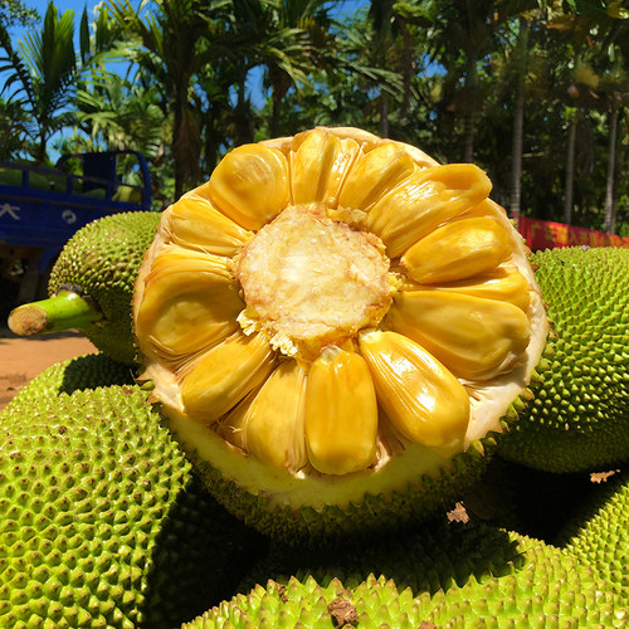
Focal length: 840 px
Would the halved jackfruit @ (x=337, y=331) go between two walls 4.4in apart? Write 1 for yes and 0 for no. 0
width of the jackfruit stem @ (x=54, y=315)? Approximately 1.2in.
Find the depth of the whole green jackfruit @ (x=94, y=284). Approximately 31.5in.
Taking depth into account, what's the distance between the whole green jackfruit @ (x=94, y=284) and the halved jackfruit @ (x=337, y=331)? Approximately 15.1in.
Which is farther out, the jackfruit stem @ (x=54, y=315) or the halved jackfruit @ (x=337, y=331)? The jackfruit stem.
